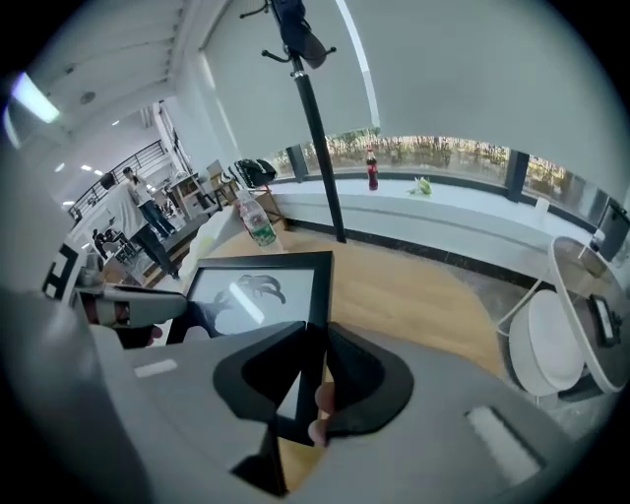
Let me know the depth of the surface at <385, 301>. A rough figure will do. 26 centimetres.
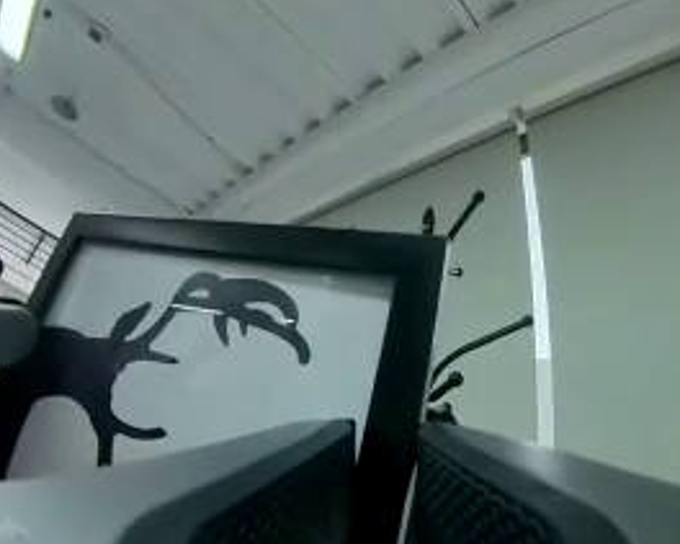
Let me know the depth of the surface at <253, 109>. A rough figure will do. 205 centimetres.
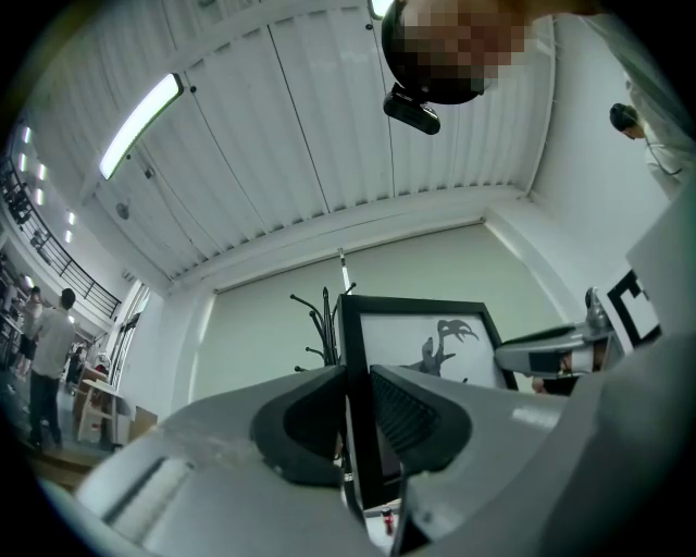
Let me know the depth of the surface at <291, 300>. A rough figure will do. 143 centimetres.
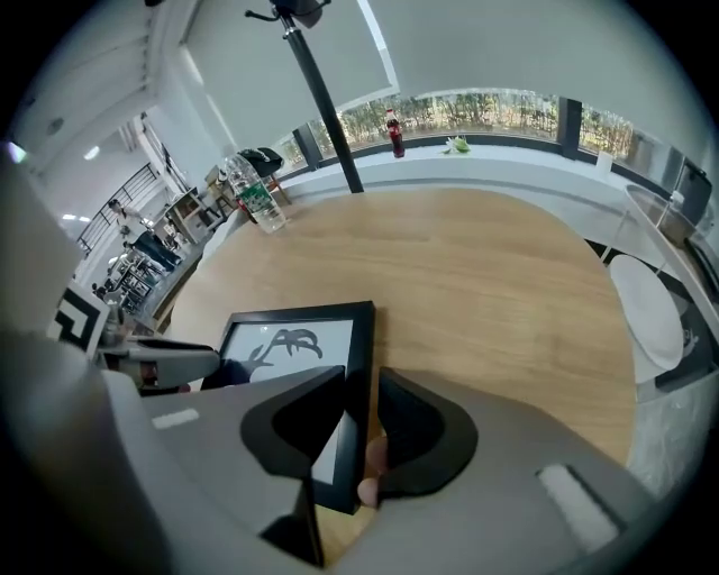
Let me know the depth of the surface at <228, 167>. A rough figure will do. 26 centimetres.
